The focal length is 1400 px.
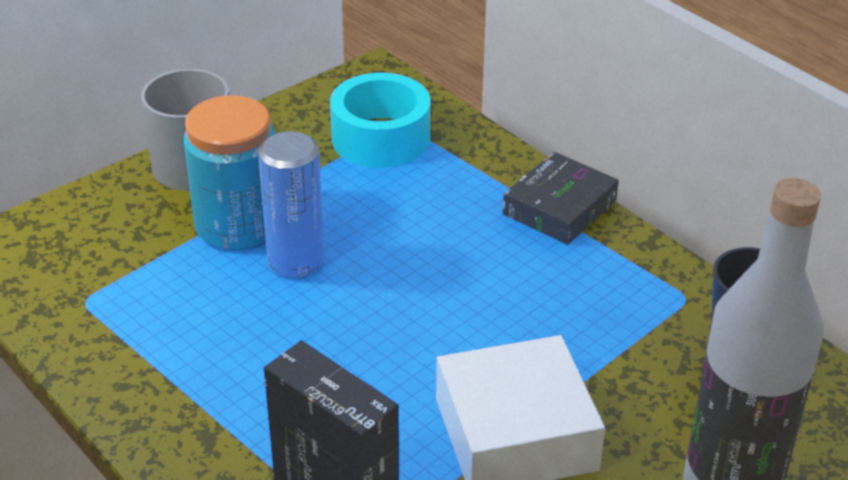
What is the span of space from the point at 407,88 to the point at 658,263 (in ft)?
1.08

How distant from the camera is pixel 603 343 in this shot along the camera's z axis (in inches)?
48.48

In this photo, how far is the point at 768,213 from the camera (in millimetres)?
1479

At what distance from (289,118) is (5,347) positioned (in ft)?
1.36

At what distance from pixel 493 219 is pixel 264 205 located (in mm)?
238

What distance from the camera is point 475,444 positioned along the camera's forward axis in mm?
1071

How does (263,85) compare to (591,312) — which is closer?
(591,312)

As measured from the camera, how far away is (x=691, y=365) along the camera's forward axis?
121.2 centimetres

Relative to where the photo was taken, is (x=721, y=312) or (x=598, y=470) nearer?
(x=721, y=312)

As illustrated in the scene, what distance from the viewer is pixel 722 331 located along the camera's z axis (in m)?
0.97

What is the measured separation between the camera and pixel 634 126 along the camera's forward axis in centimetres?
158.8

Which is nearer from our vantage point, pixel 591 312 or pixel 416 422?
pixel 416 422

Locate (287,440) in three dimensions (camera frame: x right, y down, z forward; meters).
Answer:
(-0.097, 0.143, 1.000)

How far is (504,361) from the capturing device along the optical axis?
44.91 inches

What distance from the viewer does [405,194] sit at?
4.571 ft

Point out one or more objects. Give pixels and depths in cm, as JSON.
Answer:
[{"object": "bottle", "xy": [761, 353], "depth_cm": 95.4}]

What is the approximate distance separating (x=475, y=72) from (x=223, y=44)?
1.75m

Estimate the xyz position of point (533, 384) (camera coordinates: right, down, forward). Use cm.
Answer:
(8.8, 11.6, 112.1)
